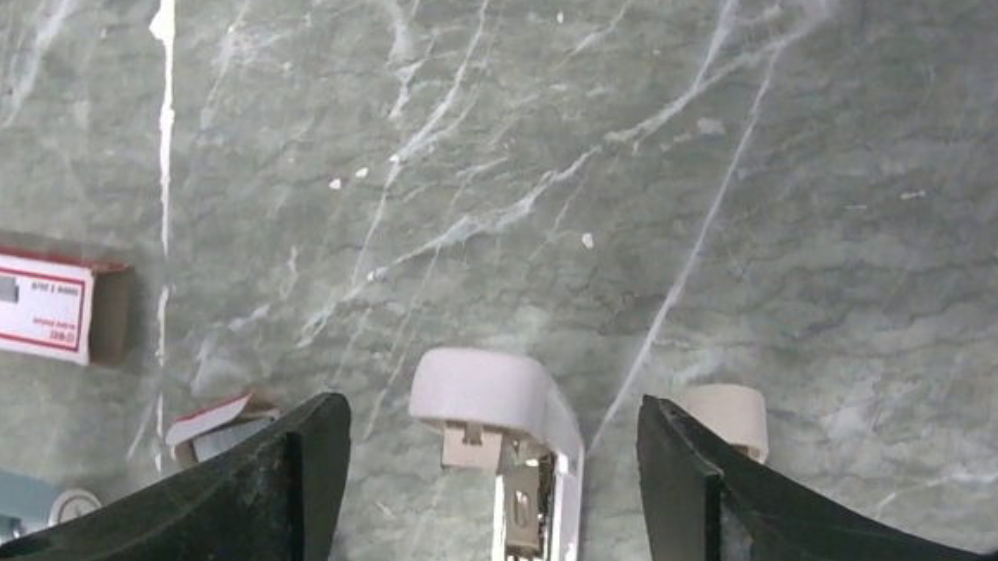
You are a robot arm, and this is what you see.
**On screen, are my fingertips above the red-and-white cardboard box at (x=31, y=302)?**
No.

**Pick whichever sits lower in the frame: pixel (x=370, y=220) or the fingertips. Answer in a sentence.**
The fingertips are lower in the frame.

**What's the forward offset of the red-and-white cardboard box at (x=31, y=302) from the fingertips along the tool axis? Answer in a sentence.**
In the pointing direction, the distance still to close between the jaws and the red-and-white cardboard box at (x=31, y=302) is 103 millimetres.

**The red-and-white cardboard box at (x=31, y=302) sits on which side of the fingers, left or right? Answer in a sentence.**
The side of the gripper that the red-and-white cardboard box at (x=31, y=302) is on is the left.

